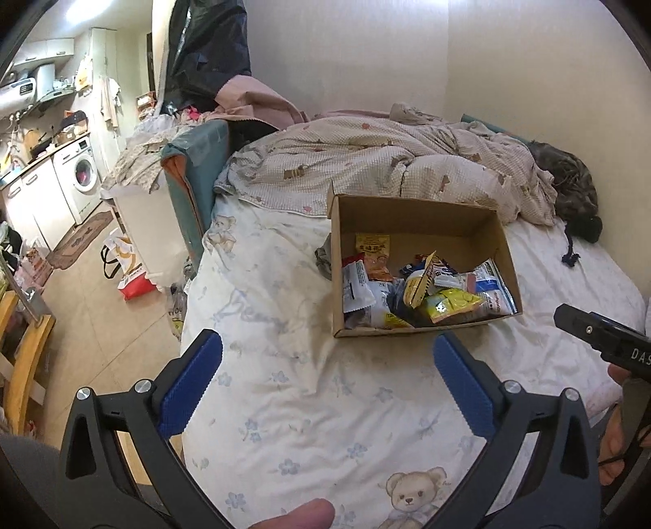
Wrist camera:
camera range to the surface at [383, 107] (millimetres)	1502
direct distance the surface at [430, 315]–the surface at [186, 320] (millimetres)	385
distance camera to the surface at [186, 320] (millimetres)	378
spatial distance the surface at [335, 97] to the surface at [237, 272] (millimetres)	1508
the surface at [335, 97] distance to camera (millimetres)	1434
